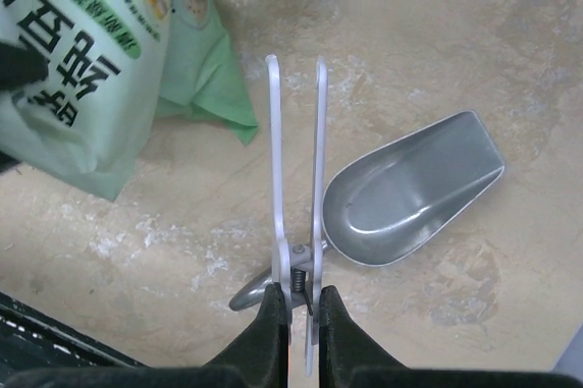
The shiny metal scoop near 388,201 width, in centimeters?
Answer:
Around 7.6 centimeters across.
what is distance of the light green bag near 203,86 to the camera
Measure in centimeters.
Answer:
Roughly 29.0 centimeters from the viewpoint.
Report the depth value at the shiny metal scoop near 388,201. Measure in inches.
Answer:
Close to 13.0 inches.
